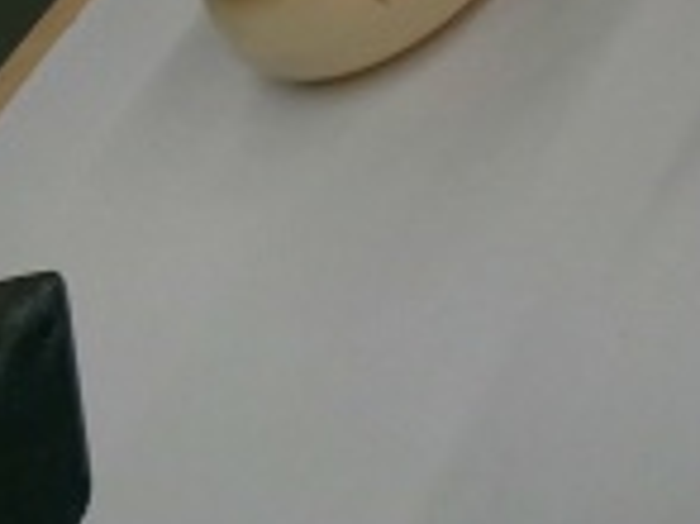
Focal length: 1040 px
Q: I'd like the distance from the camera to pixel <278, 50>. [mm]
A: approx. 285 mm
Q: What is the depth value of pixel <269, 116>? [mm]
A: approx. 308 mm
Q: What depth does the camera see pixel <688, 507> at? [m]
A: approx. 0.156 m
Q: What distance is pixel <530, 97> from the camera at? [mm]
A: approx. 243 mm
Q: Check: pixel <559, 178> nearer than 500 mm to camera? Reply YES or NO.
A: YES
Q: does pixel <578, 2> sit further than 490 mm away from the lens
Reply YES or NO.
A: NO
